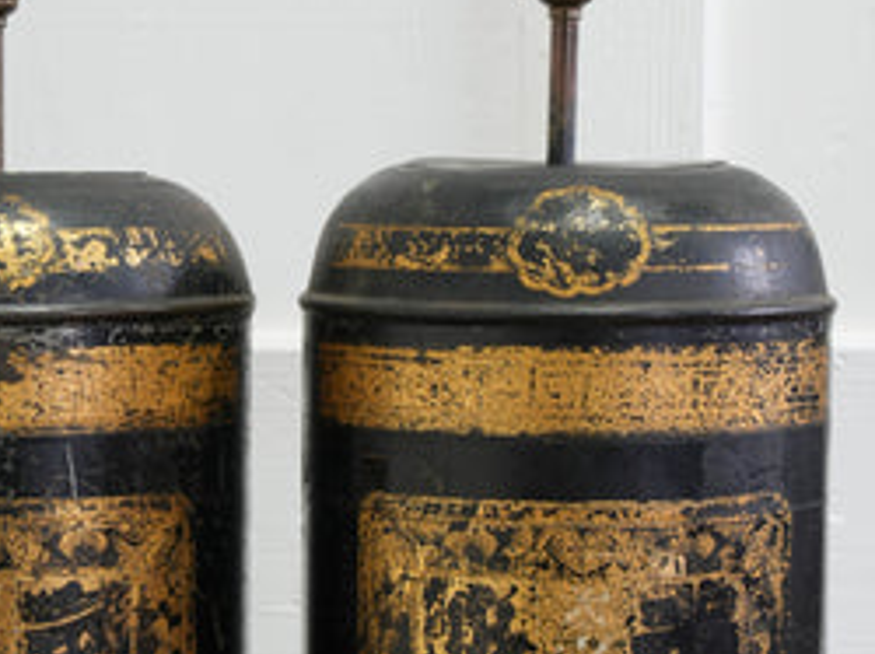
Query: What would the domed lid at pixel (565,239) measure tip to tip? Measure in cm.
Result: roughly 25 centimetres
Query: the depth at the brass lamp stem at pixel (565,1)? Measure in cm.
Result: roughly 212 centimetres
